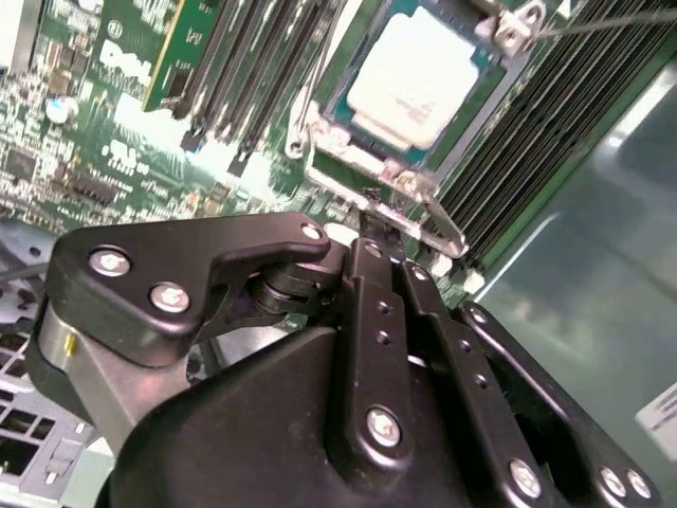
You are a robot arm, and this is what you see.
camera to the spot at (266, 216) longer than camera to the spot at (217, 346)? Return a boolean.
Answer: False
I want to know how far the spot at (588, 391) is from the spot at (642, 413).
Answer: 1.9 cm
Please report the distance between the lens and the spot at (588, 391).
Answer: 14.7 cm
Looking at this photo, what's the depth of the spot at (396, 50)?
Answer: 16.2 cm
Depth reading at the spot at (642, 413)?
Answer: 12.9 cm
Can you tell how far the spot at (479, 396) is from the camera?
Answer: 7.9 cm
